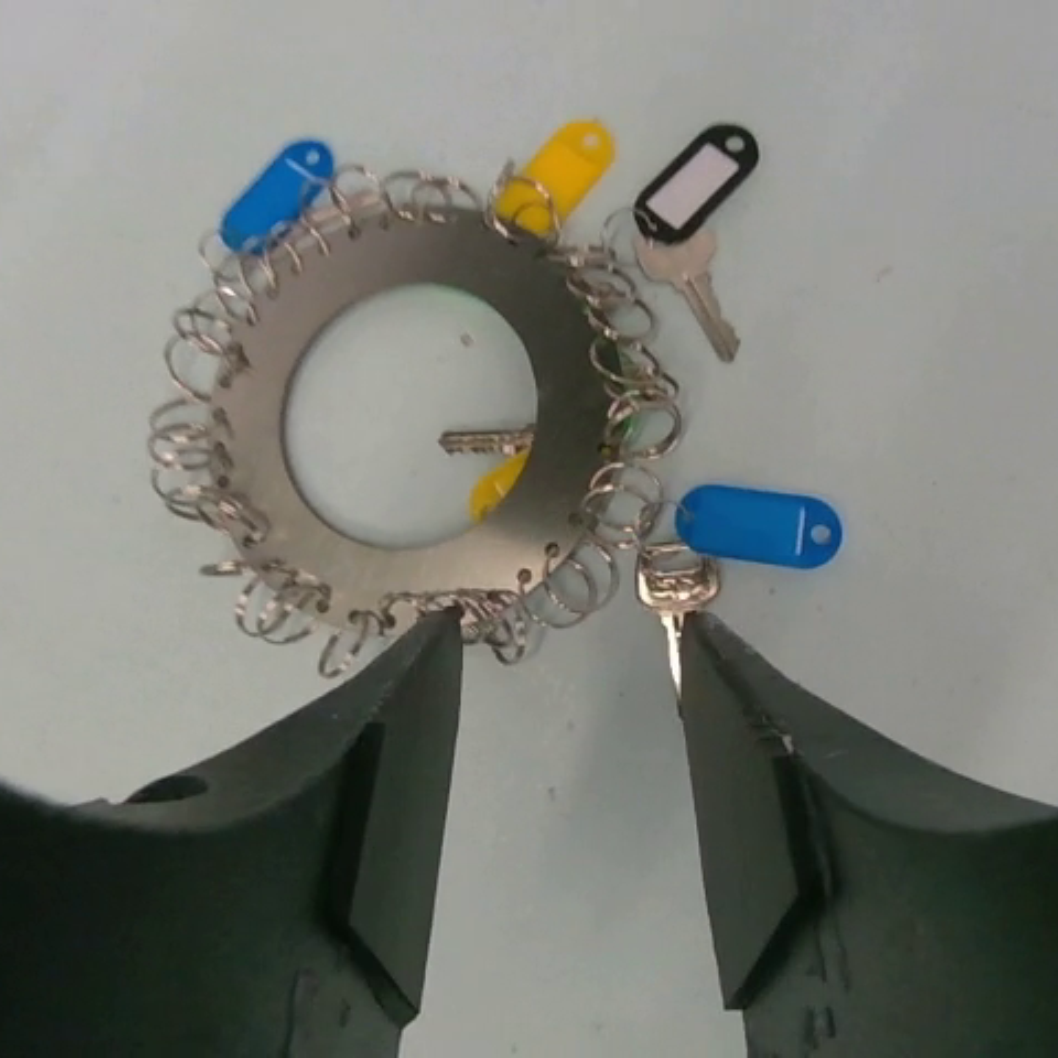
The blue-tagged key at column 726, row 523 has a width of 2.0 cm.
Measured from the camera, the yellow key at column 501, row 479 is 27.4 cm away.
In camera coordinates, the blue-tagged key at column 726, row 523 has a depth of 25.7 cm.
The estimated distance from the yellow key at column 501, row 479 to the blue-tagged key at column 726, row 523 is 7.2 cm.
